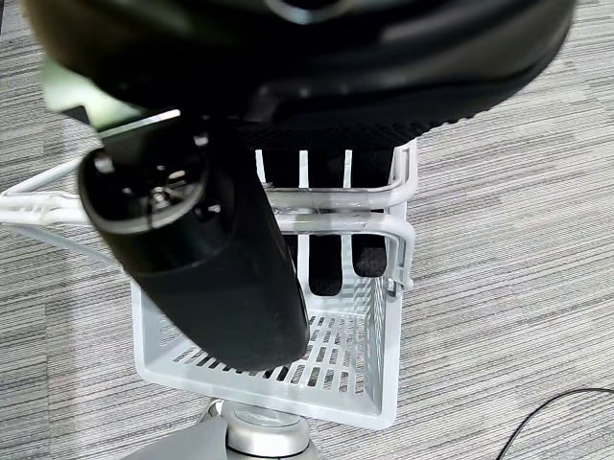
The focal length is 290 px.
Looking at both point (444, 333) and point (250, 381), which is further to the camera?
point (444, 333)

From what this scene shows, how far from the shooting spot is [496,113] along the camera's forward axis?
78.2 centimetres

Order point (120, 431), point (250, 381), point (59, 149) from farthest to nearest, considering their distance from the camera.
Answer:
1. point (59, 149)
2. point (120, 431)
3. point (250, 381)

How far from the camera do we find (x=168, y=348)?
31.9 centimetres

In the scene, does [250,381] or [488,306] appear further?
[488,306]

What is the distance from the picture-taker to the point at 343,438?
556 mm

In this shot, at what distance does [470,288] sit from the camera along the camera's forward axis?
0.645 m

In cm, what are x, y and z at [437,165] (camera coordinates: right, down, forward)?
(33.6, -18.9, 73.6)

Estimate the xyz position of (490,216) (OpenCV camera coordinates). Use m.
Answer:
(0.445, -0.056, 0.697)

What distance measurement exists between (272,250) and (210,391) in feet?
0.891

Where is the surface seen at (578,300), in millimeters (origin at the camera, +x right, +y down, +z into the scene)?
(605, 137, 638)

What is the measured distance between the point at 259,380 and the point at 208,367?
2.26 inches

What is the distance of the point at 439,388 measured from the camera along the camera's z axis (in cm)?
58.5

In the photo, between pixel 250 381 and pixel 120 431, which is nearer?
pixel 250 381

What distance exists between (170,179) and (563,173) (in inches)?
38.27

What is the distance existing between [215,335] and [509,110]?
3.248ft

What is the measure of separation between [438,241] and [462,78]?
692mm

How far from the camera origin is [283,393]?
27.3 centimetres

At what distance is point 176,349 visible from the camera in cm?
32.2

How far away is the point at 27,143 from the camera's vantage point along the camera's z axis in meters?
0.758

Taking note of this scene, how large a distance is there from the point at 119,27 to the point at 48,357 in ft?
2.622

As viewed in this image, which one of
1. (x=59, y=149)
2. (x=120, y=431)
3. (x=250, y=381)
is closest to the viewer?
(x=250, y=381)

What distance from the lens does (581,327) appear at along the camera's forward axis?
62.1 centimetres
